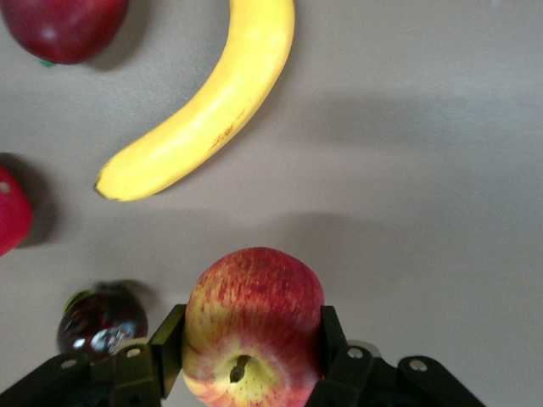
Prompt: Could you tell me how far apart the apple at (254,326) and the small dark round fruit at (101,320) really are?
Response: That's roughly 6.2 inches.

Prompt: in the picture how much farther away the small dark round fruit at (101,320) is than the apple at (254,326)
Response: It's 4.1 inches farther away.

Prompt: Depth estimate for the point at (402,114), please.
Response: 8.9 inches, roughly.

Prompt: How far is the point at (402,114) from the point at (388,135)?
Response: Looks like 0.7 inches.

